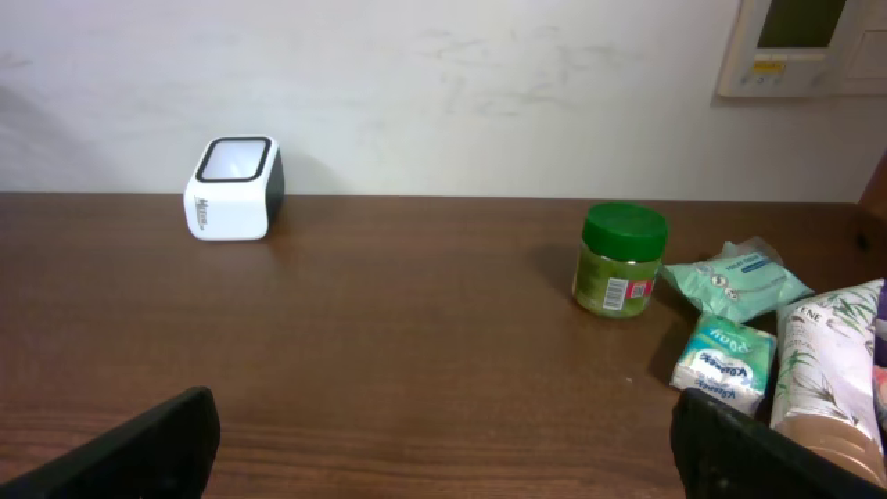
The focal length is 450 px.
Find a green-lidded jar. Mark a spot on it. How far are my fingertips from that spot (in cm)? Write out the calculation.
Where the fingertips would meet: at (438, 413), depth ≈ 9.5 cm
Green-lidded jar: at (618, 261), depth ≈ 36.1 cm
Ahead = object depth − fingertip depth = 36.1 − 9.5 = 26.6 cm
Right of the fingertips ≈ 14.4 cm
Down from the fingertips ≈ -2.4 cm
Total distance = √(ahead² + right² + down²) = √(26.6² + 14.4² + (-2.4)²) = 30.3 cm
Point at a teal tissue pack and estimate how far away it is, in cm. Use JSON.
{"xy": [722, 362], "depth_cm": 30.7}
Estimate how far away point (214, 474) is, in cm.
26.7
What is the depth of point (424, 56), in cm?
54.8
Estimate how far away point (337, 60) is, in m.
0.55
